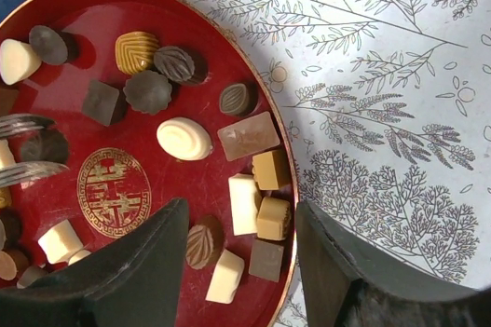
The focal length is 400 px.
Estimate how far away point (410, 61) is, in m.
0.224
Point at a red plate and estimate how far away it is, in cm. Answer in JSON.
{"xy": [98, 7], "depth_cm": 29.2}
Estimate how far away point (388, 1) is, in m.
0.224
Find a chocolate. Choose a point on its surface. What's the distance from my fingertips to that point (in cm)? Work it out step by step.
Where the fingertips would meet: at (241, 209), depth ≈ 14.9 cm
Chocolate: at (103, 107), depth ≈ 28.2 cm
Forward = object depth - fingertip depth = 28.2 - 14.9 = 13.3 cm
Right of the fingertips ≈ -9.7 cm
Down from the fingertips ≈ -5.4 cm
Distance = √(forward² + right² + down²) = √(13.3² + (-9.7)² + (-5.4)²) = 17.3 cm
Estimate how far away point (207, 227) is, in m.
0.264
